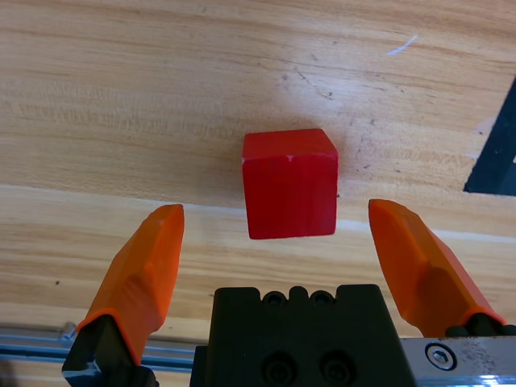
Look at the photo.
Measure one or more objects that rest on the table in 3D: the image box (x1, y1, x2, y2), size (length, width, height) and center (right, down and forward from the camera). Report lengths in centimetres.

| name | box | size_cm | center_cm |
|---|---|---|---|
| red cube | [242, 129, 339, 239] | [4.0, 3.9, 4.1] | [1.4, -0.7, 15.5] |

